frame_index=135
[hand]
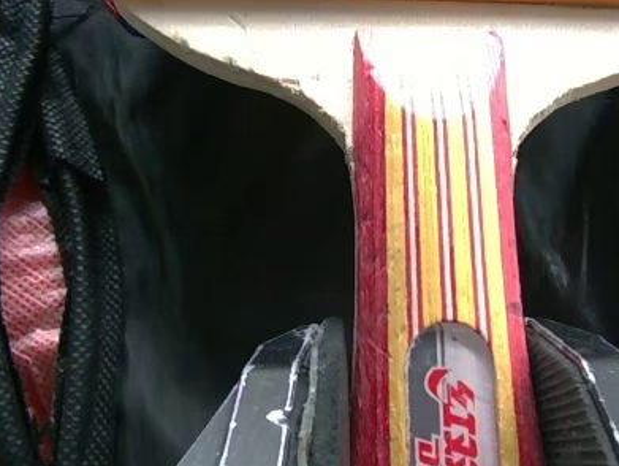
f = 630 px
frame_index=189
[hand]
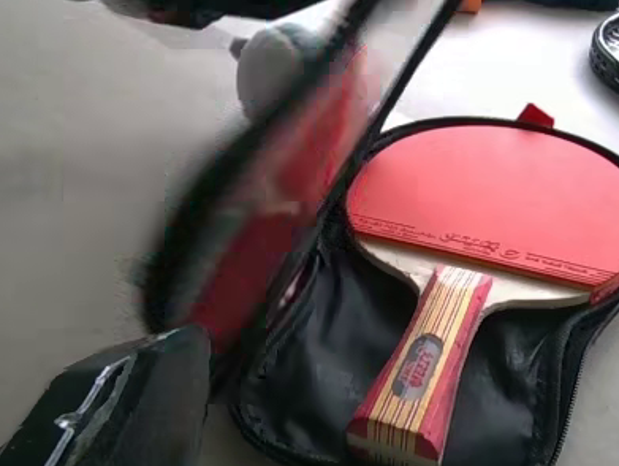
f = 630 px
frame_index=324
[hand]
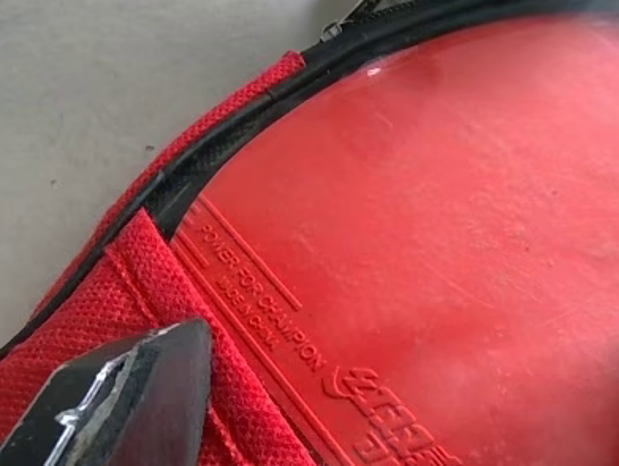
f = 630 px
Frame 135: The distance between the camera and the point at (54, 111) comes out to 14 centimeters.
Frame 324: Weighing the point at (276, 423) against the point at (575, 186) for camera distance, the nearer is the point at (276, 423).
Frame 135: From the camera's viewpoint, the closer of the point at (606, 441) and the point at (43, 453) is the point at (606, 441).
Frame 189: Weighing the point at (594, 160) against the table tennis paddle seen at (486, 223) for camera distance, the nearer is the table tennis paddle seen at (486, 223).
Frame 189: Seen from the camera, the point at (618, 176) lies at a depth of 31 centimeters.
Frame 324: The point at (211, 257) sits 11 centimeters from the camera.
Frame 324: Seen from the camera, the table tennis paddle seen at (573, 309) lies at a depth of 10 centimeters.
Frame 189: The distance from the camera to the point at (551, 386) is 20 centimeters.
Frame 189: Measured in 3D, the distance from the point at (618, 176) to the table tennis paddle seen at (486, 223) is 9 centimeters.
